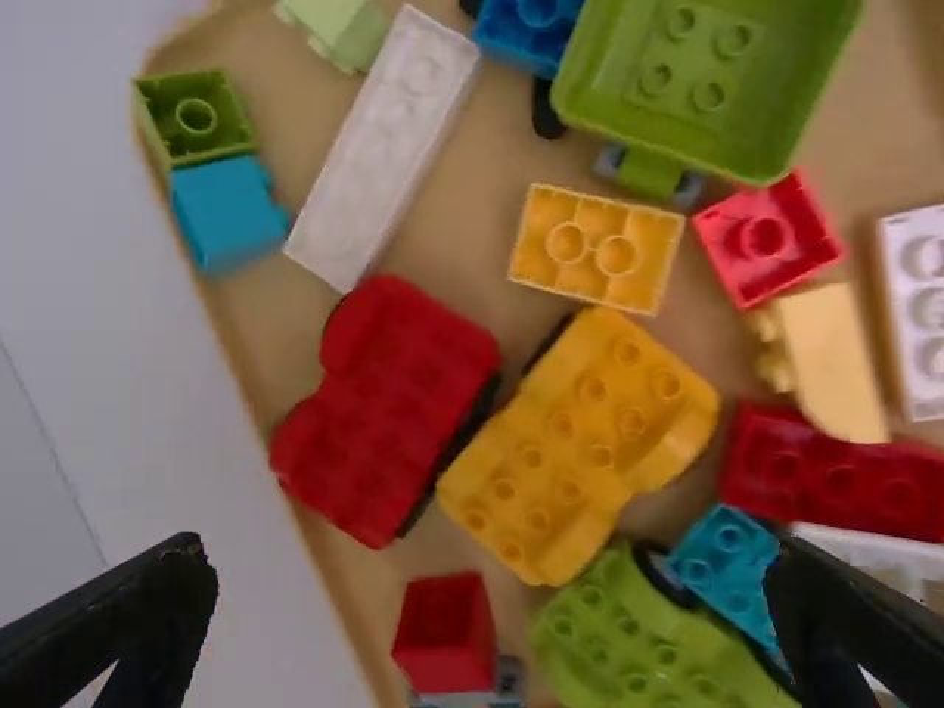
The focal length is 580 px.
Determine the left-right offset of the yellow brick seen at (x=596, y=248) from the fingertips. Report lengths in mm. Format: JSON Count right as positive.
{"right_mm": 35}
Determine the left-right offset of the white brick seen at (x=385, y=149) from the fingertips. Report lengths in mm. Format: JSON Count right as positive.
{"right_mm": -35}
Determine the left-right offset of the small red brick seen at (x=767, y=239) from the fingertips. Report lengths in mm. Format: JSON Count right as positive.
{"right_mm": 86}
